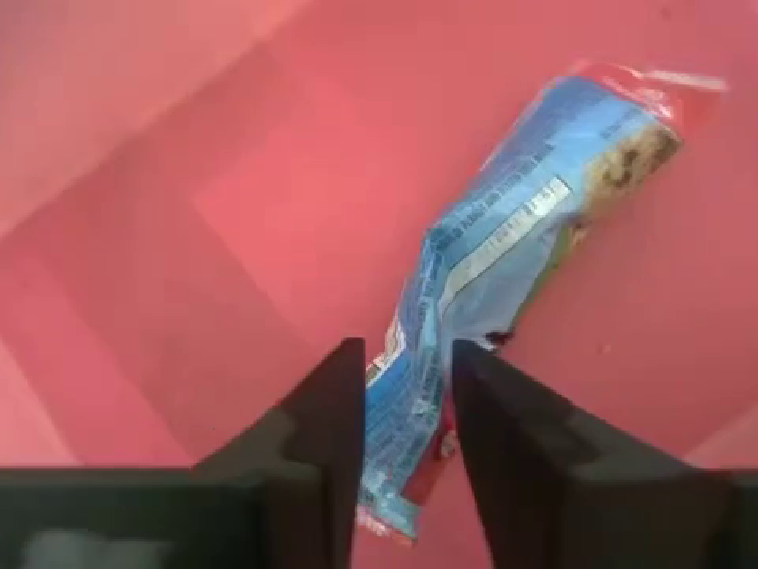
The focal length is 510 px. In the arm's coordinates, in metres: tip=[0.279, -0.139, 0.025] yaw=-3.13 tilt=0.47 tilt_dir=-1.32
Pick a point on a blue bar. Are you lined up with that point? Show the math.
Blue bar: pixel (493, 269)
Spot straight below the gripper: (413, 370)
Offset right in the picture ≈ 0.018 m
Offset up in the picture ≈ 0.023 m
Picture right, in the arm's axes = (cos(yaw), sin(yaw)) = (cos(-3.13), sin(-3.13)) = (-1.000, -0.012)
Picture up, in the arm's axes = (-sin(yaw), cos(yaw)) = (0.012, -1.000)
Move = offset right × picture right + offset up × picture up = 0.018 × (-1.000, -0.012) + 0.023 × (0.012, -1.000) = (-0.018, -0.023) m
New position = tip + move = (0.279, -0.139) + (-0.018, -0.023) = (0.261, -0.162) m
Length of the move = √((-0.018)² + (-0.023)²) = 0.029 m
Lined up (within 0.02 m)? 0.029 ≥ 0.02, so no
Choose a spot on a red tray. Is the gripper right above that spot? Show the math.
Red tray: pixel (100, 190)
Spot straight below the gripper: (413, 370)
Offset right in the picture ≈ -0.101 m
Offset up in the picture ≈ 0.053 m
Picture right, in the arm's axes = (cos(yaw), sin(yaw)) = (cos(-3.13), sin(-3.13)) = (-1.000, -0.012)
Picture up, in the arm's axes = (-sin(yaw), cos(yaw)) = (0.012, -1.000)
Move = offset right × picture right + offset up × picture up = -0.101 × (-1.000, -0.012) + 0.053 × (0.012, -1.000) = (0.102, -0.052) m
New position = tip + move = (0.279, -0.139) + (0.102, -0.052) = (0.381, -0.191) m
Length of the move = √(0.102² + (-0.052)²) = 0.114 m
Lined up (within 0.02 m)? 0.114 ≥ 0.02, so no
